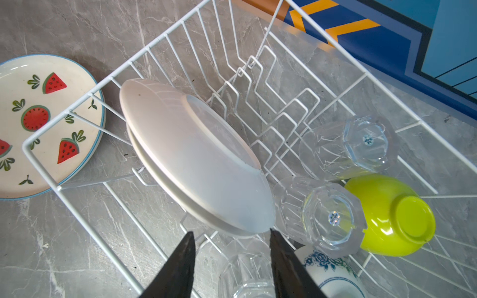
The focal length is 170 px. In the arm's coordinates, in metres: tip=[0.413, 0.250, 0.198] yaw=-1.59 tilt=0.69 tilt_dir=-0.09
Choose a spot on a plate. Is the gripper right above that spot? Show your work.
Plate: pixel (43, 82)
Where the gripper would land: (228, 230)
Gap right in the image ≈ -0.289 m
Gap up in the image ≈ 0.179 m
Image right, in the arm's axes = (cos(yaw), sin(yaw)) = (cos(-1.59), sin(-1.59)) = (-0.019, -1.000)
Image up, in the arm's axes = (-sin(yaw), cos(yaw)) = (1.000, -0.019)
Move = gap right · image right + gap up · image up = -0.289 · (-0.019, -1.000) + 0.179 · (1.000, -0.019) = (0.184, 0.286) m
New position = tip + move = (0.413, 0.250) + (0.184, 0.286) = (0.597, 0.536) m
Distance to move = √(0.184² + 0.286²) = 0.340 m
Lined up (within 0.02 m)? 0.340 ≥ 0.02, so no
